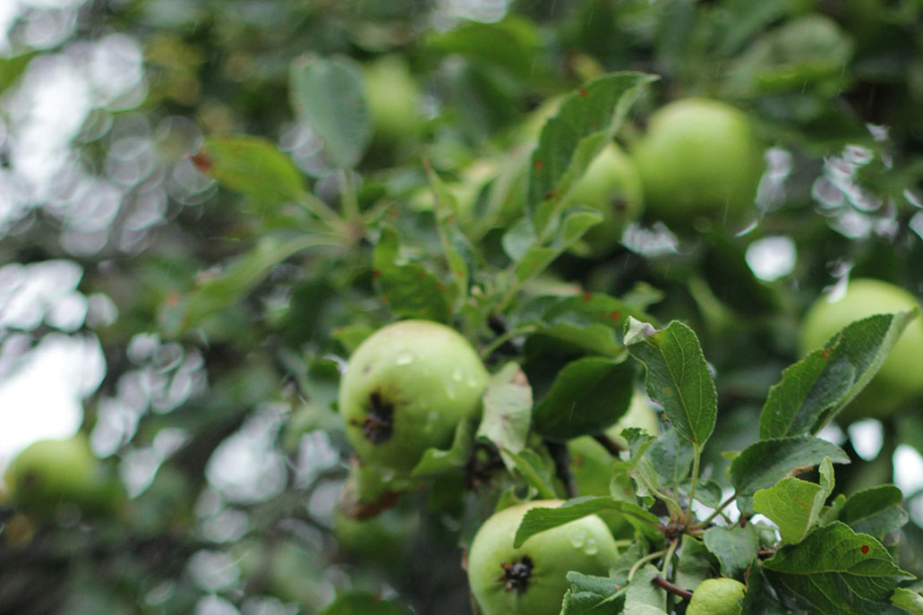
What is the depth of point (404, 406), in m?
0.89
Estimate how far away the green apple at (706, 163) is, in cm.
107.1
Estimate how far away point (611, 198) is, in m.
1.04
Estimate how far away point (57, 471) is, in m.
1.52
